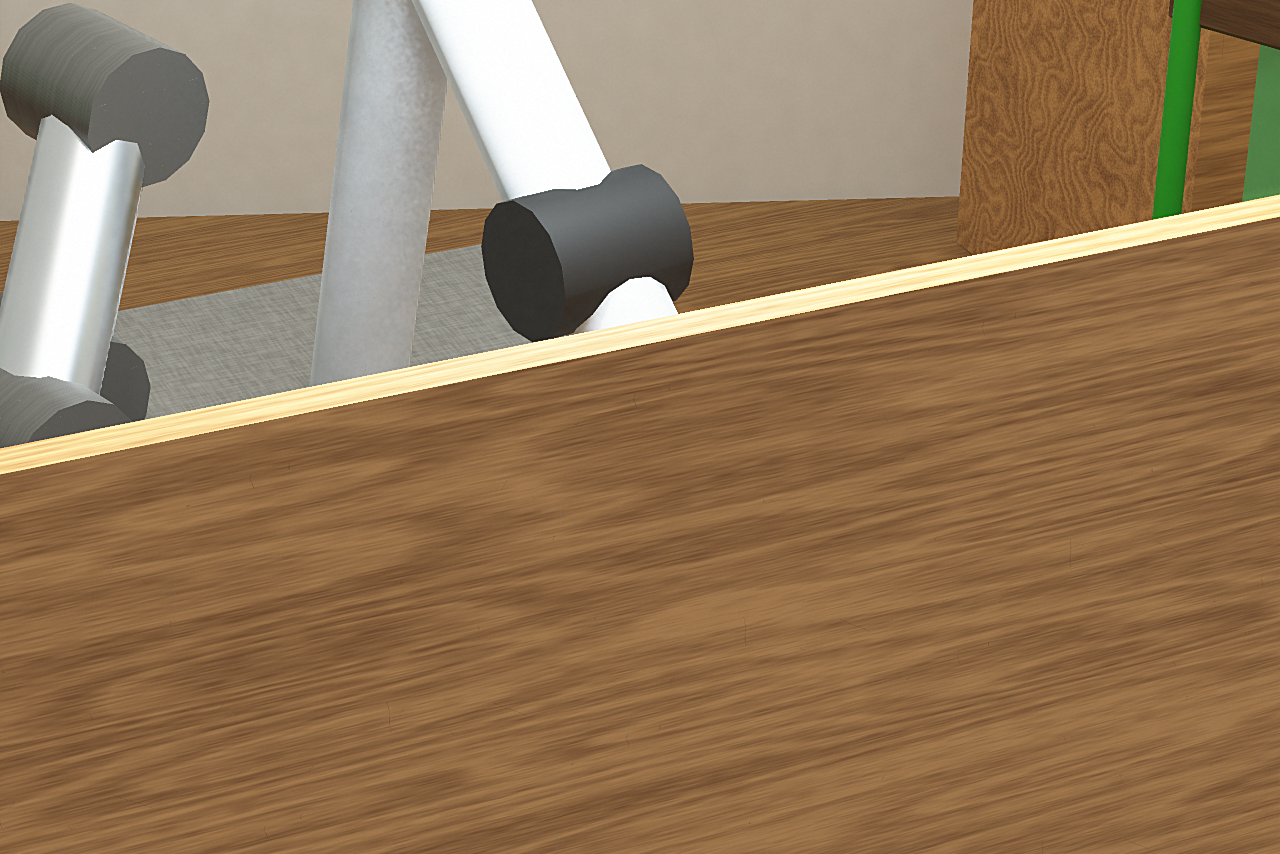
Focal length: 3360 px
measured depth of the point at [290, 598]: 1.37 m
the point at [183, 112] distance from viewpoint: 2.06 m
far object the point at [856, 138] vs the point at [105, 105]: The point at [856, 138]
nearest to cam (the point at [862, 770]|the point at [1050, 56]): The point at [862, 770]
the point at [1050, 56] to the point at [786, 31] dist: 0.43 m
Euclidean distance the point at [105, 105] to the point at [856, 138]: 2.54 m
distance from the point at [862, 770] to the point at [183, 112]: 0.72 m
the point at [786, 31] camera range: 4.39 m
